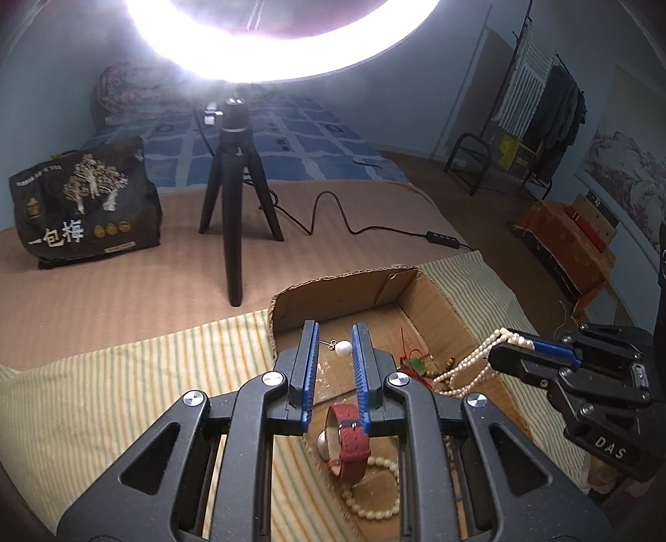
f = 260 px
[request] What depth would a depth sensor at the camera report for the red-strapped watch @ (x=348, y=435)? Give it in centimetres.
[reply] ~14.3 centimetres
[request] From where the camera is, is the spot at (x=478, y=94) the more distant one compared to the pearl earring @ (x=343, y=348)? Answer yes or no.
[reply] yes
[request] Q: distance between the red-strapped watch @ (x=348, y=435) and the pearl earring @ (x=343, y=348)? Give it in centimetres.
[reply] ~7.2 centimetres
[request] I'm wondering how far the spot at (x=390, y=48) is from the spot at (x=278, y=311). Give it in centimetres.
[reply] ~23.7 centimetres
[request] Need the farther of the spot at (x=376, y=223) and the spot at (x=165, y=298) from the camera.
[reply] the spot at (x=376, y=223)
